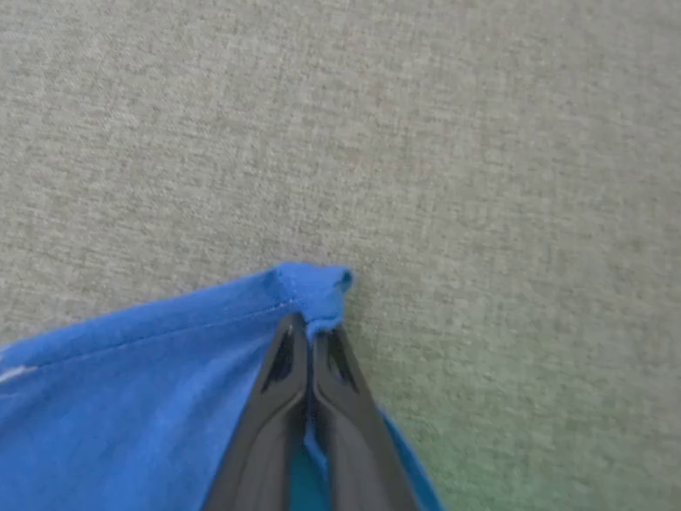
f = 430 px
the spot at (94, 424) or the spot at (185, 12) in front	spot at (94, 424)
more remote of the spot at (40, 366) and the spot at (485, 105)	spot at (485, 105)
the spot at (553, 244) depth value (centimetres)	11
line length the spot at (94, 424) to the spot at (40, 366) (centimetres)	2
